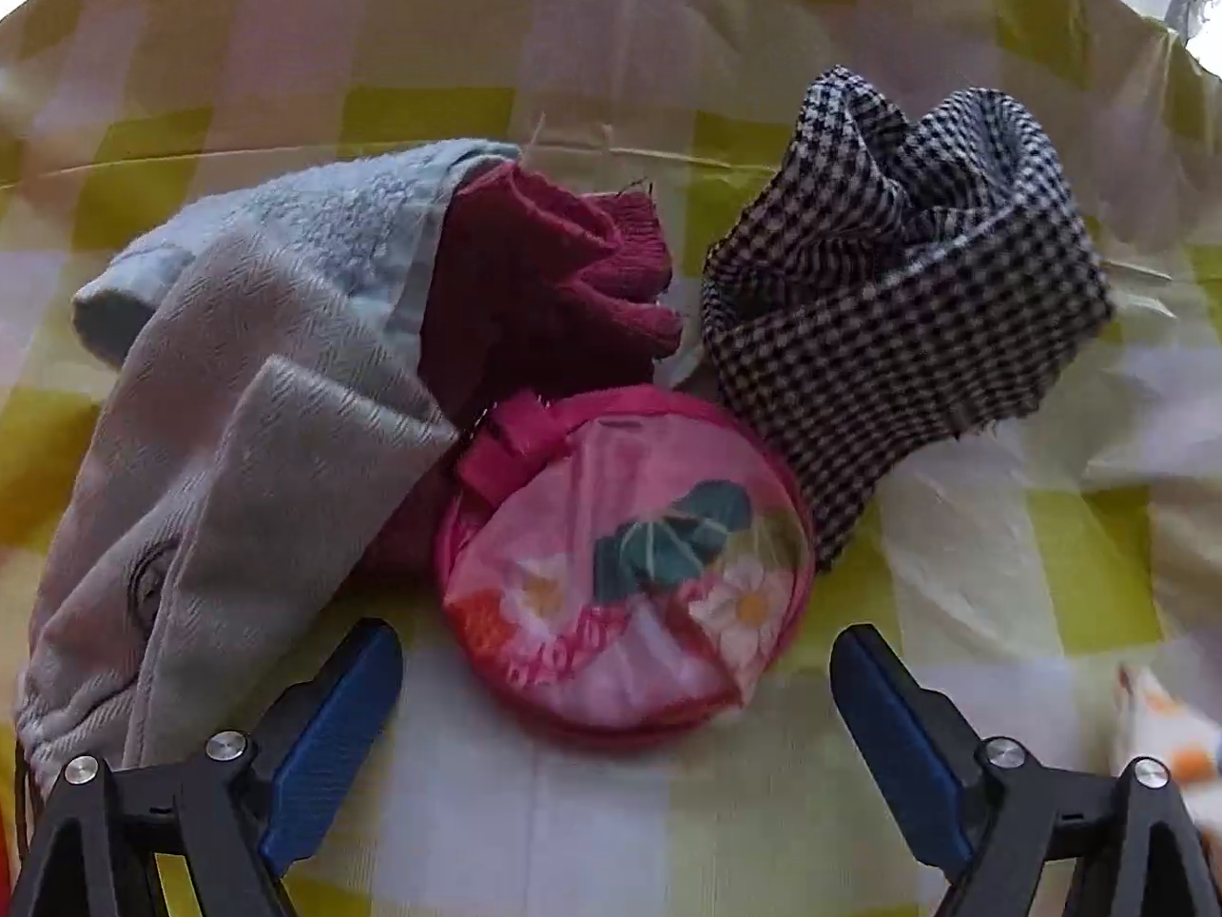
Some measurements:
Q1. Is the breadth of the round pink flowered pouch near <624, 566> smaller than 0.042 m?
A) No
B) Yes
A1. A)

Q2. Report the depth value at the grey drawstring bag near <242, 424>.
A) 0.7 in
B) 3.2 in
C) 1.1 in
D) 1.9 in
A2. B)

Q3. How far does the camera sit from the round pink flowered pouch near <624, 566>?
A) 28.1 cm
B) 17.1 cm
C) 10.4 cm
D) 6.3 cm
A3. C)

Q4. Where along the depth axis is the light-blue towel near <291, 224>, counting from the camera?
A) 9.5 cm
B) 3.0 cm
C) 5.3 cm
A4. A)

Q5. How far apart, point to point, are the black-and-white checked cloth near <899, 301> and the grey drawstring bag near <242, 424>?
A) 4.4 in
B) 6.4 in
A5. A)

